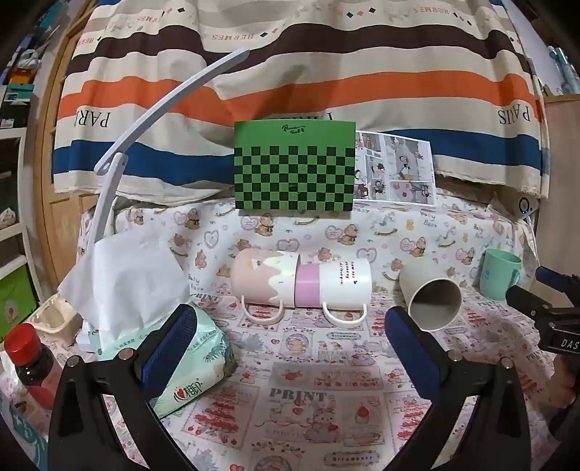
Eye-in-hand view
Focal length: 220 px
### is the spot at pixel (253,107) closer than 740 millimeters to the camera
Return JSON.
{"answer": true}

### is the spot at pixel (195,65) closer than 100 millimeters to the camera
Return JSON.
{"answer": false}

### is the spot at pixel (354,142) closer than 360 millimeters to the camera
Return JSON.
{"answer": true}

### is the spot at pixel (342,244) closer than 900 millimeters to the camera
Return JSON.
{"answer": true}

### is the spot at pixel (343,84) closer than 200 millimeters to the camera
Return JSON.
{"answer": false}

